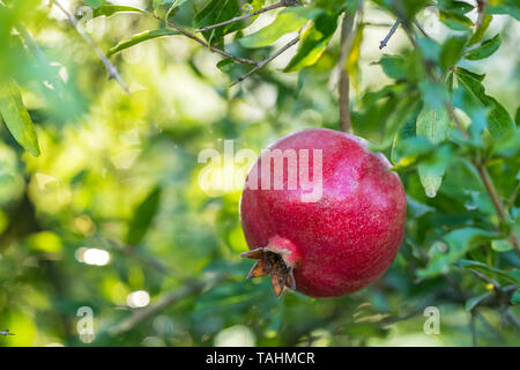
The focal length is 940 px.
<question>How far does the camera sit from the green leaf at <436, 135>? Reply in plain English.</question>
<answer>Around 18.4 in.</answer>
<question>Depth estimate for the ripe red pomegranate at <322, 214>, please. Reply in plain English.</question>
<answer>Close to 19.0 in.</answer>
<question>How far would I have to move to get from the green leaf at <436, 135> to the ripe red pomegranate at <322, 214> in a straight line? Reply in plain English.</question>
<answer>~2.7 in</answer>
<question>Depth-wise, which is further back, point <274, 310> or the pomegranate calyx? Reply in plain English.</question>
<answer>point <274, 310></answer>
